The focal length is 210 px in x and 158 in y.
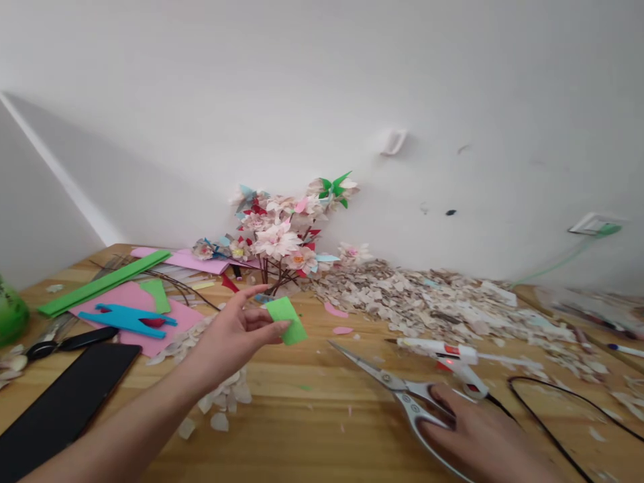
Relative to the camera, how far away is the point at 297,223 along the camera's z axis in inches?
18.46

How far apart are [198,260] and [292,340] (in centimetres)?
38.7

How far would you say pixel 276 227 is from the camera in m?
0.387

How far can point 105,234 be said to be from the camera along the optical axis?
47.5 cm

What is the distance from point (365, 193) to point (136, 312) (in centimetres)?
57.2

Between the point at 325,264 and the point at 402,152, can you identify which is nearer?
the point at 325,264

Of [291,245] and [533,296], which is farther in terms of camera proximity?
[533,296]

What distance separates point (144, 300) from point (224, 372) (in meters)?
0.315

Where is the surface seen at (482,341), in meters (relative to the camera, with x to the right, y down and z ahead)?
(0.314, 0.268, 0.500)

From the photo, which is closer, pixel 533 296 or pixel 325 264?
pixel 325 264

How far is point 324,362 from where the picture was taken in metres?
0.355

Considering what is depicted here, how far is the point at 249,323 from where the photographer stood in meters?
0.229

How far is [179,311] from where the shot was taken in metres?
0.354

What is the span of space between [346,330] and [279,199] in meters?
0.367

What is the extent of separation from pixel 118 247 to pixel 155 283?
0.243 m

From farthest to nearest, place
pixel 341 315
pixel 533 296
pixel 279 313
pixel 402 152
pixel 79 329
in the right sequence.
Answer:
pixel 533 296
pixel 402 152
pixel 341 315
pixel 79 329
pixel 279 313

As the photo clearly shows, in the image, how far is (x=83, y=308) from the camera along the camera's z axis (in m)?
0.303

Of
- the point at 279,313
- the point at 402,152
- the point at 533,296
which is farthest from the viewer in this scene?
the point at 533,296

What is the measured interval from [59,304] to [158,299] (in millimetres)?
167

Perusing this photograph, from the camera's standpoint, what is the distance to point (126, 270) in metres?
0.403

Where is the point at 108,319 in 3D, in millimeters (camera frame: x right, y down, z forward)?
(-352, 173, 293)

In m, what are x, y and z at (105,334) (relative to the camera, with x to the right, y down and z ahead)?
(-0.337, 0.195, 0.275)

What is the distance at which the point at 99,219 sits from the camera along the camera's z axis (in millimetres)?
456
